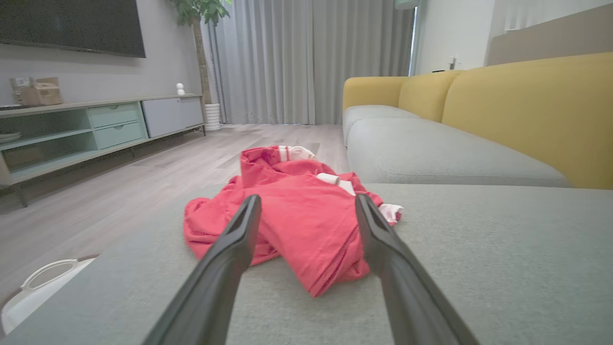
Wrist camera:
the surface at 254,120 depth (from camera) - 380 cm
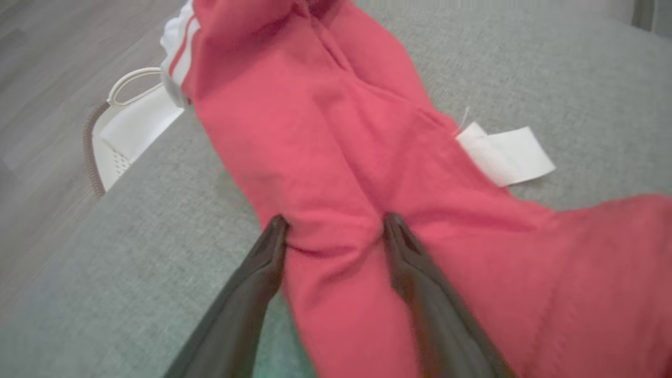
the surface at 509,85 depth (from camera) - 14 cm
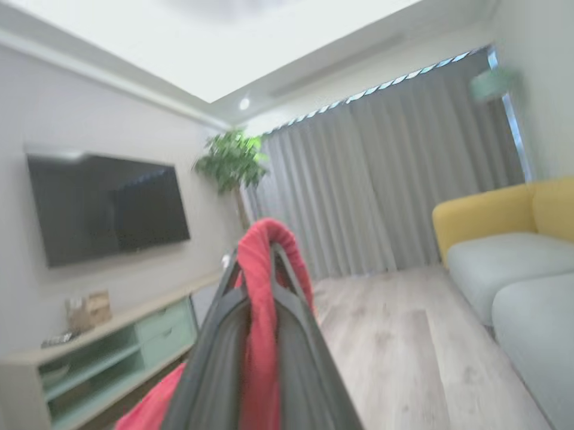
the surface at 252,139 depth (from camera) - 323 cm
